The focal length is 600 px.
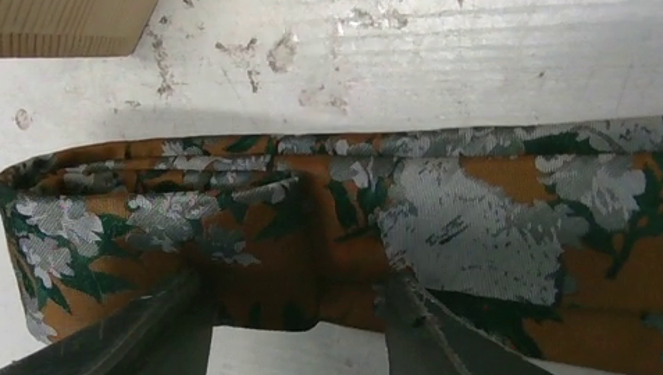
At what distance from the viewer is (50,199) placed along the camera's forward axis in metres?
0.140

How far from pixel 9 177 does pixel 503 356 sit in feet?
0.434

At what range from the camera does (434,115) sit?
146 millimetres

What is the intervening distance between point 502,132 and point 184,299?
7.7cm

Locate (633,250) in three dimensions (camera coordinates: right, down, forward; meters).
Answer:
(0.060, 0.013, 0.121)

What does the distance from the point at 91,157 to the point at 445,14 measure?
4.23 inches

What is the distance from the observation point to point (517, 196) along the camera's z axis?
12.8cm

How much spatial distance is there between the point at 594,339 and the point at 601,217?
30 millimetres

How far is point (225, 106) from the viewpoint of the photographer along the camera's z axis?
6.61 inches

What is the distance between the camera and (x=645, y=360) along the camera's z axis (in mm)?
130

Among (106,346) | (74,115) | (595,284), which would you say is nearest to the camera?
(106,346)

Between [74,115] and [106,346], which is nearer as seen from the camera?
[106,346]

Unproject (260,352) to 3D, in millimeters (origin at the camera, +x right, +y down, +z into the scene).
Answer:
(-22, 50, 180)

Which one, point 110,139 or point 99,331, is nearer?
point 99,331

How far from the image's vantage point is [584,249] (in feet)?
0.407

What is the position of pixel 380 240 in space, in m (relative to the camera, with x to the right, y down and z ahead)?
(0.011, 0.013, 0.143)

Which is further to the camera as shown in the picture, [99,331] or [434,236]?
[434,236]

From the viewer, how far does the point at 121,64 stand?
17.9 cm

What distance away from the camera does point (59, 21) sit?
0.470 feet

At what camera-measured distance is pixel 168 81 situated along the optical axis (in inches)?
6.83

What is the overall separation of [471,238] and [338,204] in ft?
0.105

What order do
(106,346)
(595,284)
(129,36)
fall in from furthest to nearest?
(129,36), (595,284), (106,346)

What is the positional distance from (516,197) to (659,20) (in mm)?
46
